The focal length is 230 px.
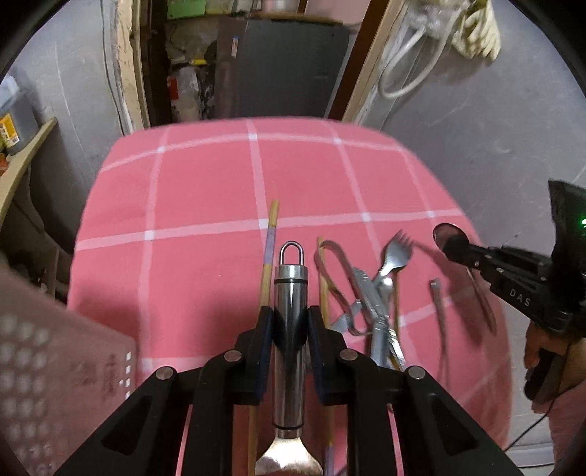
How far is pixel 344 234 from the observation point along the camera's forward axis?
0.20 metres

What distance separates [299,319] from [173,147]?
8.67 inches

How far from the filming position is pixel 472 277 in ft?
0.66

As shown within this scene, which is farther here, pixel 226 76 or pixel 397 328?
pixel 226 76

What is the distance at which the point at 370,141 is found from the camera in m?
0.27

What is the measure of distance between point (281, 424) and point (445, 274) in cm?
21.3

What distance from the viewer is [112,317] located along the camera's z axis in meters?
0.13

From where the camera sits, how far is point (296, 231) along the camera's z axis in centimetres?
19.4

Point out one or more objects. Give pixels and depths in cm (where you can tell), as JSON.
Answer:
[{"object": "utensil", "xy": [290, 289], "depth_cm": 11.4}, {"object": "dark cabinet", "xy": [289, 70], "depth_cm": 73.3}, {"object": "pale perforated basket", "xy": [44, 385]}, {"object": "pink checked tablecloth", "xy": [205, 190], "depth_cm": 19.1}]

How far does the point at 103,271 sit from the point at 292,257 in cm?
16.5

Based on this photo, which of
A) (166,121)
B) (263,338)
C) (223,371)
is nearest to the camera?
(223,371)

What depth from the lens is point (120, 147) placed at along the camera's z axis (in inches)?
8.03

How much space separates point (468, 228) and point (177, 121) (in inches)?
62.91

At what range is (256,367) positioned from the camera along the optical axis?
7.4 centimetres

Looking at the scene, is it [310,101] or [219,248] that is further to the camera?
[310,101]

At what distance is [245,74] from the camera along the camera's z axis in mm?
696

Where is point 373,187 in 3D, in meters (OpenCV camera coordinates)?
(0.094, -0.076, 0.233)

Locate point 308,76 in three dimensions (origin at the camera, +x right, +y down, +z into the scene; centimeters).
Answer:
(8.4, -81.7, 79.0)
